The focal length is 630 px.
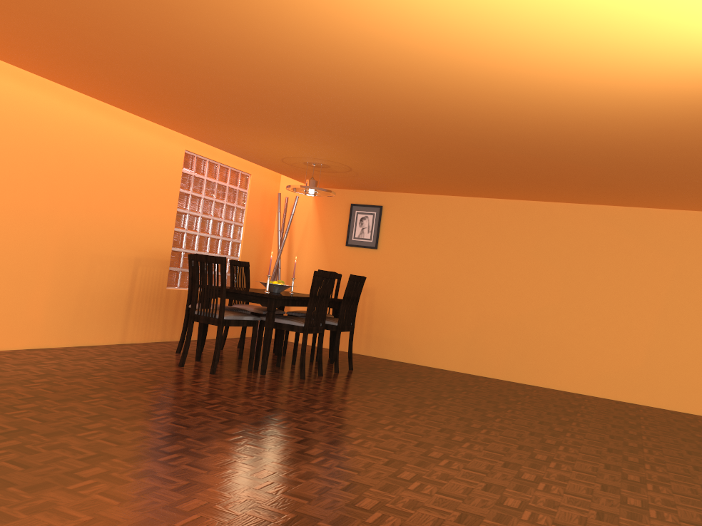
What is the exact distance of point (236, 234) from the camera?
647 centimetres

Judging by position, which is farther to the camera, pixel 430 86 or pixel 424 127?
pixel 424 127

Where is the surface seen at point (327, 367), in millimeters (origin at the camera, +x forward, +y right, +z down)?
(5315, -201, 879)

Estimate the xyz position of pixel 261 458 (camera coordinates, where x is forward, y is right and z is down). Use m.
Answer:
(2.52, -0.36, 0.78)

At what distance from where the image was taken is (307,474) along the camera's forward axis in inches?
94.3

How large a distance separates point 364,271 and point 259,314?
62.2 inches

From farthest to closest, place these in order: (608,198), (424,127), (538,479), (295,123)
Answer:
(608,198) → (295,123) → (424,127) → (538,479)

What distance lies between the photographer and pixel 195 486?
6.93 ft

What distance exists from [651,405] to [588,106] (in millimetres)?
3458

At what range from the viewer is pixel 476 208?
6206 millimetres

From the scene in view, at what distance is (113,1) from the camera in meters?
2.46

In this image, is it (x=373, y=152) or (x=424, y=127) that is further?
(x=373, y=152)

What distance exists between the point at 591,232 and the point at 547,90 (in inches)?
127

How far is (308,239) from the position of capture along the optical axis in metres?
6.92

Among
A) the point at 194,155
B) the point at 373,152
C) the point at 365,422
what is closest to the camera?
the point at 365,422

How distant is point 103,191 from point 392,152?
2205 mm

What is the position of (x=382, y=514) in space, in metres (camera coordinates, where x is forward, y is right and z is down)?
(2.08, 0.10, 0.83)

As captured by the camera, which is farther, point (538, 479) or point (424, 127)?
point (424, 127)

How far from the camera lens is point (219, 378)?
163 inches

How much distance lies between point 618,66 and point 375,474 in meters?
1.87

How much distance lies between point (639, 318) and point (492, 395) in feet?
5.40

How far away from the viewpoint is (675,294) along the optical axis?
17.9ft

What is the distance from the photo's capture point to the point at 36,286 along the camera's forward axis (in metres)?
4.34
